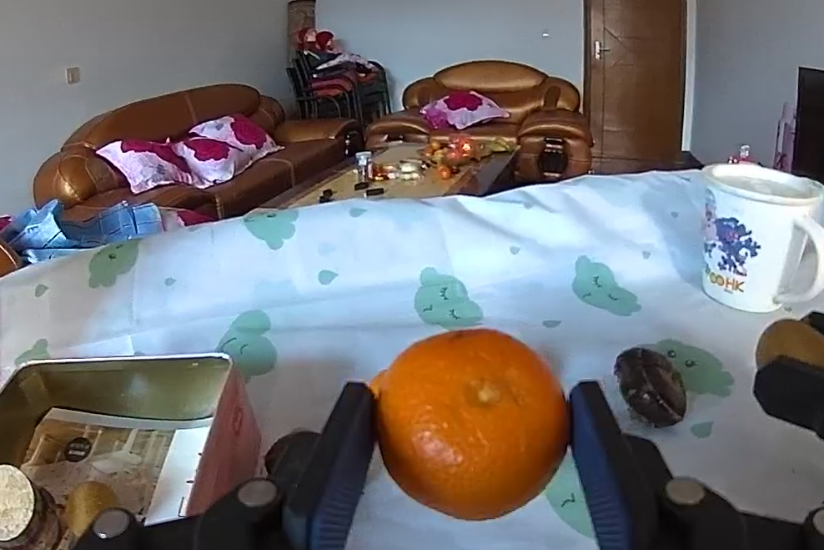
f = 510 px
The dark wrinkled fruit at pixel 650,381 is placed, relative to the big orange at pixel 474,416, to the right in this shot.
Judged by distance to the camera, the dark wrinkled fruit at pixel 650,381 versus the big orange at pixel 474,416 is farther.
